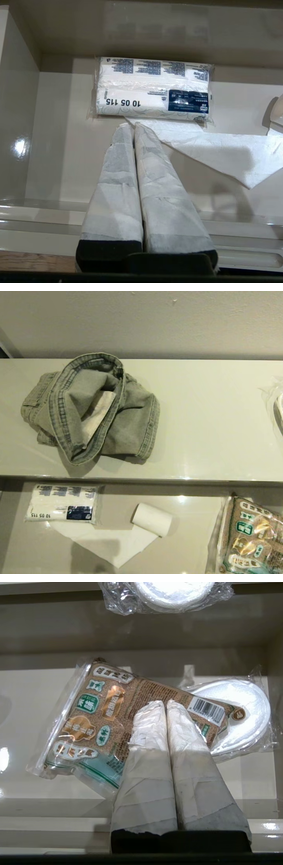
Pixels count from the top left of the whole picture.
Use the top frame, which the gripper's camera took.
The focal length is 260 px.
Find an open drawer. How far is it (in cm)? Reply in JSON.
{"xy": [10, 130], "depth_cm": 37.3}
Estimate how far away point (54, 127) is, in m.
0.465
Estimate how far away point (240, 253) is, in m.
0.234
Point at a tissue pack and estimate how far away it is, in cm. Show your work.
Position in the image: (153, 89)
Edge pixels: (95, 85), (210, 93)
Apparent size = √((210 − 95)² + (93 − 85)²) = 115 px
Physical size ≈ 19.8 cm
Depth = focal length × physical size ÷ apparent size = 260 × 19.8 ÷ 115 = 44.8 cm
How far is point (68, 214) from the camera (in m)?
0.292
